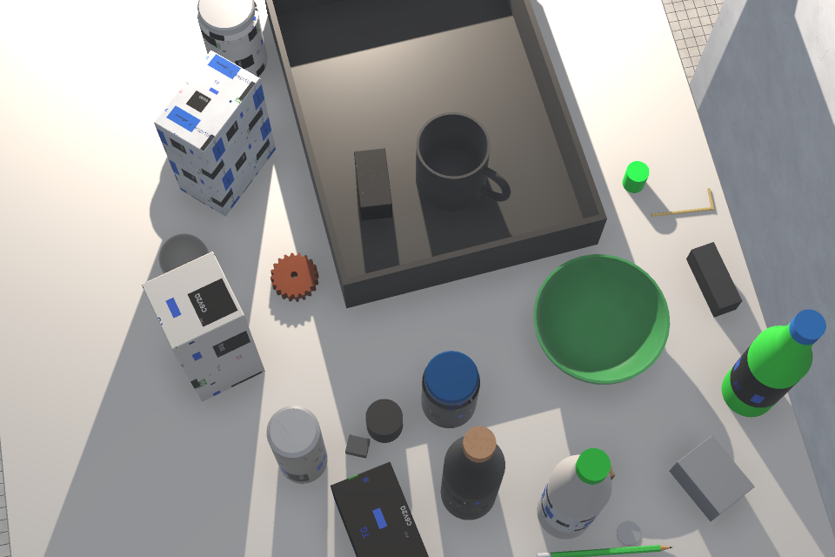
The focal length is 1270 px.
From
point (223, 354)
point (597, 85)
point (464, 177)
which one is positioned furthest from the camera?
point (597, 85)

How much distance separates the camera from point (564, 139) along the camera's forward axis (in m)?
1.470

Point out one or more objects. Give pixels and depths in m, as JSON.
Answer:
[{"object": "box", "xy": [204, 325], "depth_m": 1.229}, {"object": "bottle", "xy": [772, 365], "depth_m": 1.258}]

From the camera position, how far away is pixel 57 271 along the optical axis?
1.453 m

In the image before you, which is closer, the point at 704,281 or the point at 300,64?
the point at 704,281

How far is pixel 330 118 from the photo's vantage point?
1.522 m

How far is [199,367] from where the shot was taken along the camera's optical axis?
1.301 meters

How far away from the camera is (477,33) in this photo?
5.134 ft

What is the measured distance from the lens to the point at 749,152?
2322 mm

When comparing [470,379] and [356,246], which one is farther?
[356,246]

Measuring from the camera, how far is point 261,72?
60.52 inches

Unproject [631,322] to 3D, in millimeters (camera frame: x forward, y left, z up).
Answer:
(1427, -240, -49)

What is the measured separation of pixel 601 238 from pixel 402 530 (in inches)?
16.73

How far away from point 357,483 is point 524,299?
0.301m

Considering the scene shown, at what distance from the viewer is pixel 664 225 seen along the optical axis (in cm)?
147.9

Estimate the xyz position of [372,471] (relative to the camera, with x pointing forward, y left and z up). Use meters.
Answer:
(1.298, 0.046, -0.197)

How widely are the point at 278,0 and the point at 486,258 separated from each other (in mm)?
420

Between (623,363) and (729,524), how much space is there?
20.5cm
